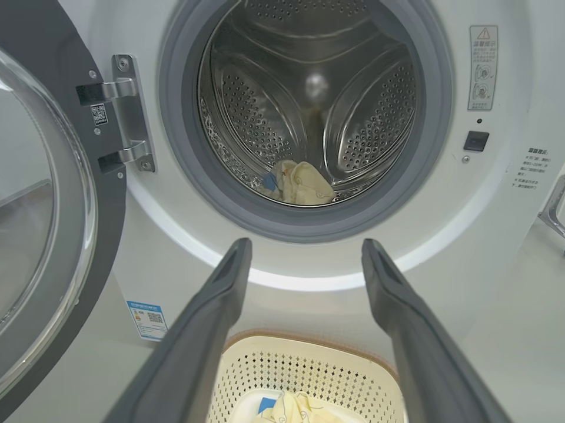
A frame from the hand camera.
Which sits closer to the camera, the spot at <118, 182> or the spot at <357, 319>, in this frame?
The spot at <118, 182>.
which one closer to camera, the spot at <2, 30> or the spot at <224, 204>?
The spot at <2, 30>.
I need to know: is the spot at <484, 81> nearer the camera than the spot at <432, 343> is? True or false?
False.
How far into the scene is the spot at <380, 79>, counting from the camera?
571 mm.
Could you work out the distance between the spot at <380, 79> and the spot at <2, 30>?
560 mm.
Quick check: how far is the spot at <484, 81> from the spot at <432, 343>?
305 mm.
